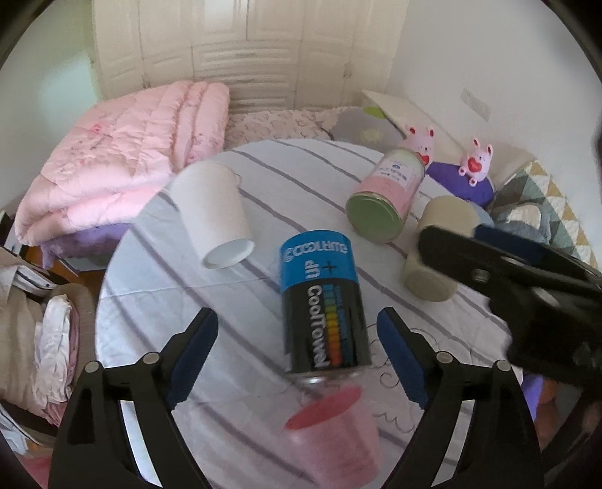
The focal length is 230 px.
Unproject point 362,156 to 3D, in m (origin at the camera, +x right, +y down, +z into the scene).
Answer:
(0.109, -0.149, 0.351)

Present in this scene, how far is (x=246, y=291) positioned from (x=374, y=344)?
0.424 ft

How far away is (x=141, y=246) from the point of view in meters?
0.220

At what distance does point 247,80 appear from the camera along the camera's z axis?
4.525 ft

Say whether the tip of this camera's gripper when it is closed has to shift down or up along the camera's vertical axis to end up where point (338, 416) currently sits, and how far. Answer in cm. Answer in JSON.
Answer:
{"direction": "down", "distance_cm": 6.6}

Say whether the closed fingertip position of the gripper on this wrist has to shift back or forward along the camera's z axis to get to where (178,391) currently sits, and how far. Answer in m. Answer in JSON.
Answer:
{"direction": "back", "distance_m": 0.067}

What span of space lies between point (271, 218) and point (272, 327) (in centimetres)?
12.0

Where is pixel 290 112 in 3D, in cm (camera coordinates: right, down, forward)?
(-3.4, -84.3, 127.8)

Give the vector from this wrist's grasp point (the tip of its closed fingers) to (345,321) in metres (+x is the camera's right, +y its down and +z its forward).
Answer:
(0.033, 0.014, 0.015)

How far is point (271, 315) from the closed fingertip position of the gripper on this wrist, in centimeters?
7.7

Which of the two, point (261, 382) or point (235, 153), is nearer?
point (261, 382)

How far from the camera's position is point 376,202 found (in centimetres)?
21.6

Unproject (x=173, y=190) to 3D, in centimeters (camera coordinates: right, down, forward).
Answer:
(-12.1, -5.6, 20.1)

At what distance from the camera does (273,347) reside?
18.4cm

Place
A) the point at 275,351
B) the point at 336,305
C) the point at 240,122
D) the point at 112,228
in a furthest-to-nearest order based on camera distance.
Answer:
the point at 240,122
the point at 112,228
the point at 275,351
the point at 336,305

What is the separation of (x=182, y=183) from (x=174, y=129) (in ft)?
2.353

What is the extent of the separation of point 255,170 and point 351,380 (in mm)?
272

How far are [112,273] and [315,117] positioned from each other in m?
1.383

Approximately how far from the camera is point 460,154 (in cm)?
93.7

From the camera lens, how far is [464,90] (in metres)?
0.832

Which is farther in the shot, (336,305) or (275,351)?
(275,351)

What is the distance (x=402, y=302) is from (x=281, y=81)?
5.956 ft

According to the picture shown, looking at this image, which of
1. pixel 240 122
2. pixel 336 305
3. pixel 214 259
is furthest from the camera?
pixel 240 122

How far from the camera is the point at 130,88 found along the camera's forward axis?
111.5 cm

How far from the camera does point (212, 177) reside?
0.199m

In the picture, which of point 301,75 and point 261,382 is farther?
point 301,75

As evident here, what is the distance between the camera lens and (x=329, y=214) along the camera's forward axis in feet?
0.888
